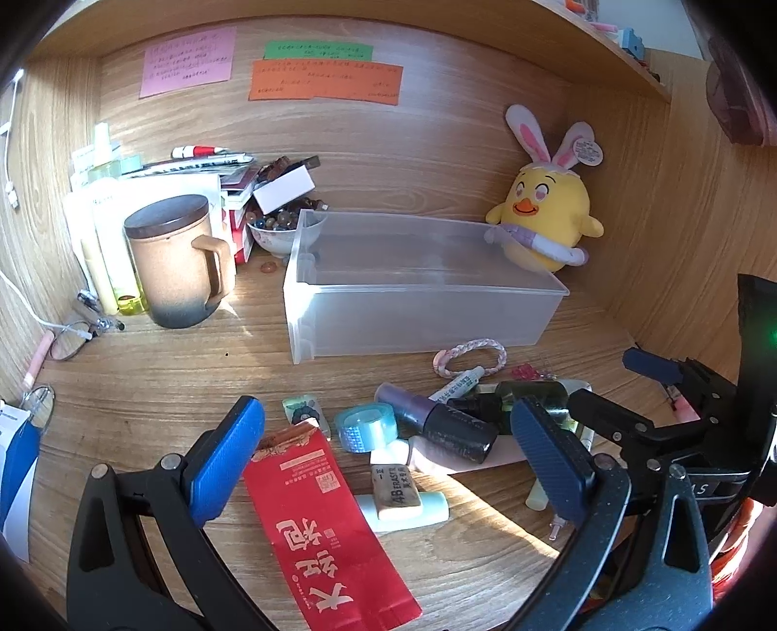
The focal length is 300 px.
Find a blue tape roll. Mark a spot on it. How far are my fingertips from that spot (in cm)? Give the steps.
Where the fingertips would meet: pixel (387, 392), depth ≈ 13.1 cm
Blue tape roll: pixel (365, 428), depth ≈ 16.8 cm
Forward = object depth - fingertip depth = 16.8 - 13.1 = 3.7 cm
Right of the fingertips ≈ -1.3 cm
Down from the fingertips ≈ 3.3 cm
Total distance = sqrt(forward^2 + right^2 + down^2) = sqrt(3.7^2 + (-1.3)^2 + 3.3^2) = 5.1 cm
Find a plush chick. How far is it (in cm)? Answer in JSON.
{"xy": [548, 207], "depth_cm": 36.0}
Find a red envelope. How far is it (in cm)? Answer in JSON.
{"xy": [284, 483], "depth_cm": 13.8}
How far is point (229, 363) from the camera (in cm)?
22.9
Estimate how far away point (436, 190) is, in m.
0.45
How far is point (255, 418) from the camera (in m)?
0.10
